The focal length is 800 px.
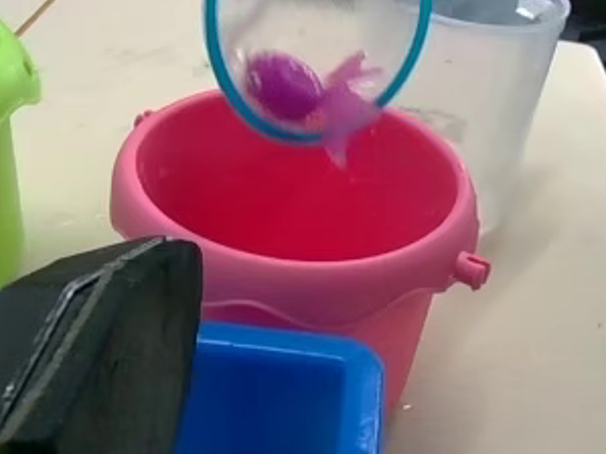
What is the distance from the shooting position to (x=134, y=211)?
22.7cm

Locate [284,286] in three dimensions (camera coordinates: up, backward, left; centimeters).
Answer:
(-1.5, -20.5, 0.4)

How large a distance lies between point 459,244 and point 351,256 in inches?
3.03

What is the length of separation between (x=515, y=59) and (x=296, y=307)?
0.607 feet

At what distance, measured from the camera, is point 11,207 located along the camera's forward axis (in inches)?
12.46

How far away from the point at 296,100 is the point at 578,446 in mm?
160

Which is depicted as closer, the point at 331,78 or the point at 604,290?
the point at 331,78

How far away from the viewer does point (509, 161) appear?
377mm

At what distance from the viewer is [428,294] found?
0.228 meters

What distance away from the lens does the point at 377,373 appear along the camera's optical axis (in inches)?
7.71

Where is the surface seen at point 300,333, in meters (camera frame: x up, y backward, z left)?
(-0.027, -0.204, 0.001)

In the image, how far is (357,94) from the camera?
248 mm

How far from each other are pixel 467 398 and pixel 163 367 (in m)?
0.230

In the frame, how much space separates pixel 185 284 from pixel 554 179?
0.386 m

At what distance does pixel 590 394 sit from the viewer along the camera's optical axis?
0.992ft

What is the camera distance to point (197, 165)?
279 millimetres

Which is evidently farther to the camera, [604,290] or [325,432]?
[604,290]

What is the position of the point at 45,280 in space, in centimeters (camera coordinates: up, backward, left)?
(-0.5, -7.7, 2.3)

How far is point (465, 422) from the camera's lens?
0.936ft

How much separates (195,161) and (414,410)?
11.8 centimetres
